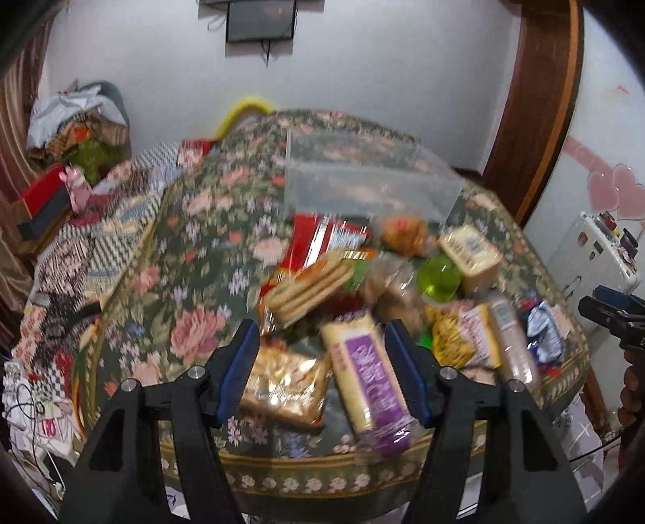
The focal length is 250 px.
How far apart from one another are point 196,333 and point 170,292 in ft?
0.261

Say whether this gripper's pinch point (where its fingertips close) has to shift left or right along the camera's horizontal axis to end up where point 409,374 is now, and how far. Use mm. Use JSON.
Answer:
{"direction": "right", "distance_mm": 32}

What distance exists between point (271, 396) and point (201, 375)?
8.6cm

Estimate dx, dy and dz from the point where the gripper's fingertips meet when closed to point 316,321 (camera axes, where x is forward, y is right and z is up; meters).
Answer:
(0.079, -0.006, -0.018)

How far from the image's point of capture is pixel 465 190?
447mm

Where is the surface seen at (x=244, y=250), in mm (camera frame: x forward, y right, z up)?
(274, -90, 11)

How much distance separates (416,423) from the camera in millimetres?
131

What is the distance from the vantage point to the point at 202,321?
0.205 metres

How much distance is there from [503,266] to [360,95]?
158.8 cm

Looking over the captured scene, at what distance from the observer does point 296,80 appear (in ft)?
4.120

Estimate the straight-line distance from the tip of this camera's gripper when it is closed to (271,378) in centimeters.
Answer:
5.8

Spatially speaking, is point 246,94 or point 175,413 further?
point 246,94

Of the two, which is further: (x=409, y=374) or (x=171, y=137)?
(x=171, y=137)

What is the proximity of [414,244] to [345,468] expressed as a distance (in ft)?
0.813

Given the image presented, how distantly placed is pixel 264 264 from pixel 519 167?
2.275 meters

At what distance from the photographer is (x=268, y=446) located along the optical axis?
13.9cm

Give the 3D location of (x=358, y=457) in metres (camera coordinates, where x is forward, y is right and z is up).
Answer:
(0.123, 0.023, -0.129)

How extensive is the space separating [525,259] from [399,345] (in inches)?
15.49

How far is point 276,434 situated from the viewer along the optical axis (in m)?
0.145

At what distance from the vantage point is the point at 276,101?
133.7 cm

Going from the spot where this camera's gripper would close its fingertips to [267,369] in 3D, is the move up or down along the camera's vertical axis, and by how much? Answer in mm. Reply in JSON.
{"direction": "down", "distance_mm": 39}

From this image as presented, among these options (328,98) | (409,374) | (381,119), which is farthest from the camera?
(381,119)

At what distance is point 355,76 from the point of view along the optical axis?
130.0 cm

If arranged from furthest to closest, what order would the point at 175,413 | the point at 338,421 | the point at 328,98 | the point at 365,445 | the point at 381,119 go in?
the point at 381,119 → the point at 328,98 → the point at 338,421 → the point at 365,445 → the point at 175,413

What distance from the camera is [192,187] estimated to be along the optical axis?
0.395 meters

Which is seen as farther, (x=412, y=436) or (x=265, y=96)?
(x=265, y=96)

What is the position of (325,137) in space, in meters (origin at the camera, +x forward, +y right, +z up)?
(0.382, 0.004, 0.208)
